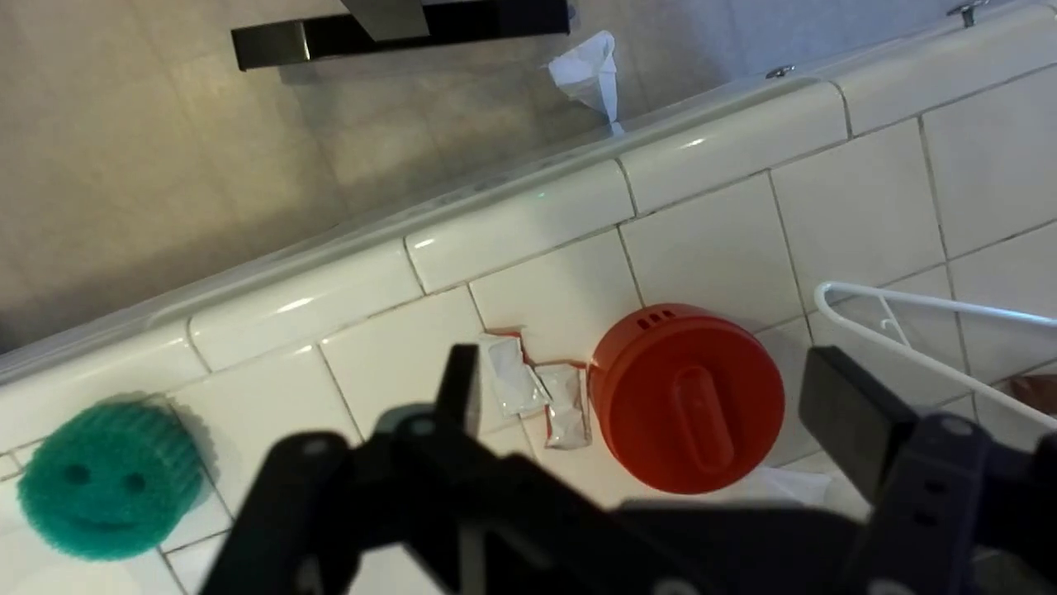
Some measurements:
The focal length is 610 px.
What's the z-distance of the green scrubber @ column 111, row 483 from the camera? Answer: 38.2 cm
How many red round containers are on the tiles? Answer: Just one
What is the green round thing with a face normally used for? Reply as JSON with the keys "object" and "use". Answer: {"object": "green scrubber", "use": "scrubbing dishes and surfaces clean"}
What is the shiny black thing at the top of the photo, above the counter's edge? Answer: It is a long, flat black bar with a grey piece joined to its middle, and I can't tell for sure what it belongs to.
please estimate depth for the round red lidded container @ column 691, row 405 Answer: 37.7 cm
